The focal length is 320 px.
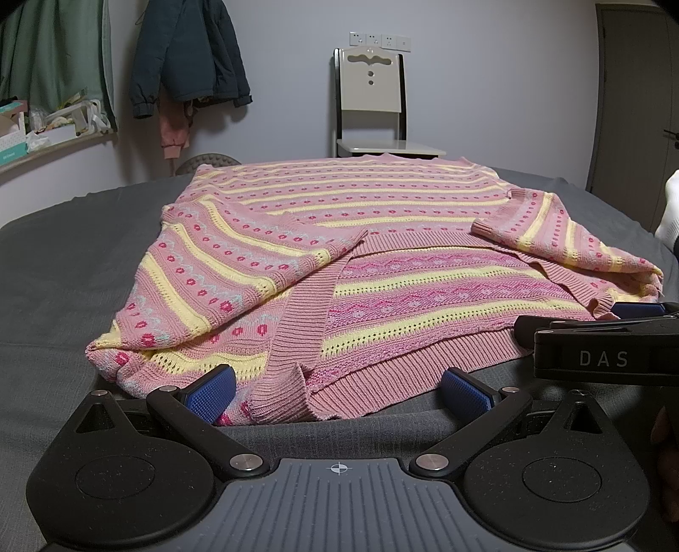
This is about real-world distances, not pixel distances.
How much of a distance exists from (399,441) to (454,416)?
0.026 metres

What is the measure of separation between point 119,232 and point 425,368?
1.170 feet

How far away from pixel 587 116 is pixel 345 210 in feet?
8.623

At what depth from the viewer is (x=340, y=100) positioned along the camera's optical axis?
1363 mm

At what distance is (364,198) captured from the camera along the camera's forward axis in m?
0.361

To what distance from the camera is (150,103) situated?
0.853 m

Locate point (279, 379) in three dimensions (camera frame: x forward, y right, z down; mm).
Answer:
(144, -29, 39)

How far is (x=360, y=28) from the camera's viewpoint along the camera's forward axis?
1.229m

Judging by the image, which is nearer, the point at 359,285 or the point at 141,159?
the point at 359,285

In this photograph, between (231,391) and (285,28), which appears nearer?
(231,391)

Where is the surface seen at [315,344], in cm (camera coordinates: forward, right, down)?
(17.5, -1.4, 2.6)

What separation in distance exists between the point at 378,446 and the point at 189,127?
61.21 inches

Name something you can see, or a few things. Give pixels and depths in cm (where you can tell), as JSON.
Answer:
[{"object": "dark jacket", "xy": [187, 55], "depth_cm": 88.6}, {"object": "grey bed", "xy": [64, 272]}, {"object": "cluttered shelf", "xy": [38, 136]}, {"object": "white chair", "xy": [371, 111], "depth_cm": 141.4}, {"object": "pink knitted sweater", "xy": [382, 238], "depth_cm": 27.1}]

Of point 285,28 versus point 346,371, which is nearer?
point 346,371

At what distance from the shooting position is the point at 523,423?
8.2cm

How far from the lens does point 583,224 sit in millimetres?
370

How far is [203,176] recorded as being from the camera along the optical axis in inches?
18.66

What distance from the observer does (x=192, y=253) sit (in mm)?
239
